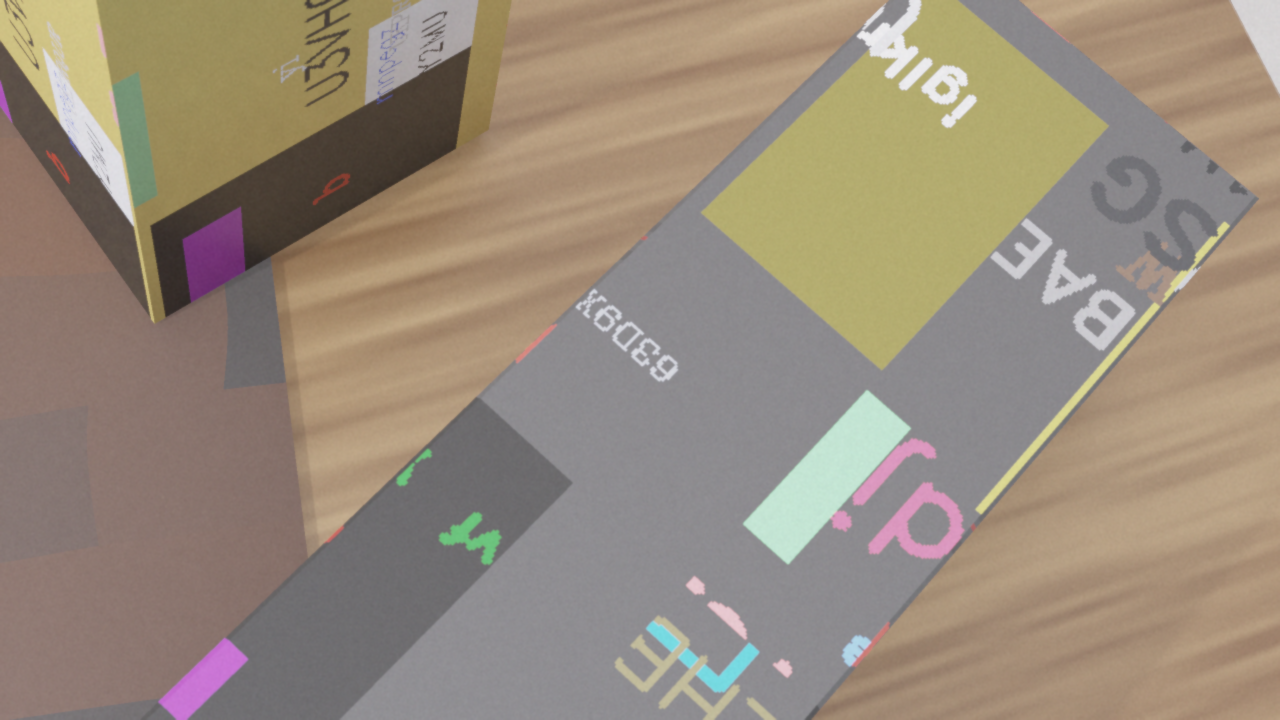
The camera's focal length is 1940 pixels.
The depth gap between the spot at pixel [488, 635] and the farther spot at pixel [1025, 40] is 0.05 meters.
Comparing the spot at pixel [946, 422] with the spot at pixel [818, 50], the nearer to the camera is the spot at pixel [946, 422].
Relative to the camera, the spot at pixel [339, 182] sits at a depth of 0.35 meters.
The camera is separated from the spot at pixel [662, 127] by 0.38 meters.
